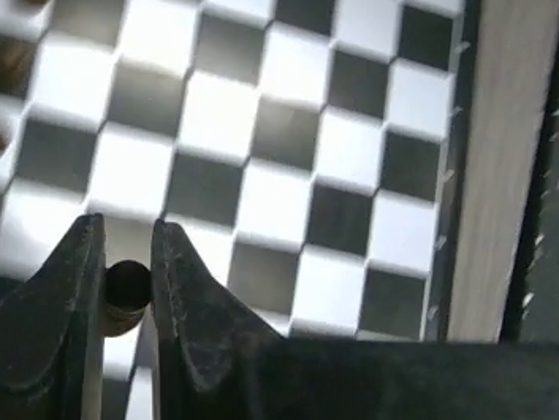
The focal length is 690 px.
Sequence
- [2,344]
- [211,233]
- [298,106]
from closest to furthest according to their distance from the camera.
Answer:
[2,344]
[211,233]
[298,106]

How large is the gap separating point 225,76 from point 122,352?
124 millimetres

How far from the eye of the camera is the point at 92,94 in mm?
272

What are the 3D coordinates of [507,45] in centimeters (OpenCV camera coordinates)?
(11.7, -8.7, 38.4)

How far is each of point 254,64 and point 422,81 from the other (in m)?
0.085

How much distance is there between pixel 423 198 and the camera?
335 millimetres

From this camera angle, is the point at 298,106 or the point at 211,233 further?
the point at 298,106

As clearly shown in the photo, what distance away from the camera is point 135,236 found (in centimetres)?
27.6

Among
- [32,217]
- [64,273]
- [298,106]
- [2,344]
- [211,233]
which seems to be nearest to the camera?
[2,344]

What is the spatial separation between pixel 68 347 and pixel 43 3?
0.222 meters

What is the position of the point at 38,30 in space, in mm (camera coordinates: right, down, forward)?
(-98, -73, 264)

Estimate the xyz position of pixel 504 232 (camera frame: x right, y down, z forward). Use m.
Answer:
(0.110, 0.010, 0.375)

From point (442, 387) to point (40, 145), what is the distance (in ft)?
0.821

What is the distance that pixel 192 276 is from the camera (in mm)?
110

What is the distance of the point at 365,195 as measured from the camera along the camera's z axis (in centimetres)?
32.2

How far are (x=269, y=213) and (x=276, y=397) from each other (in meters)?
0.268

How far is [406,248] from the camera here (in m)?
0.329

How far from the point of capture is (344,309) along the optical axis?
0.314m

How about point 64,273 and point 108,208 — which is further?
point 108,208

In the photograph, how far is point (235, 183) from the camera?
296 mm

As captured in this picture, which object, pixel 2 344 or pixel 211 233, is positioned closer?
pixel 2 344

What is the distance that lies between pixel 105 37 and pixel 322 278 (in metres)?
0.140

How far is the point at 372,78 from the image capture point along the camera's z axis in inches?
12.93
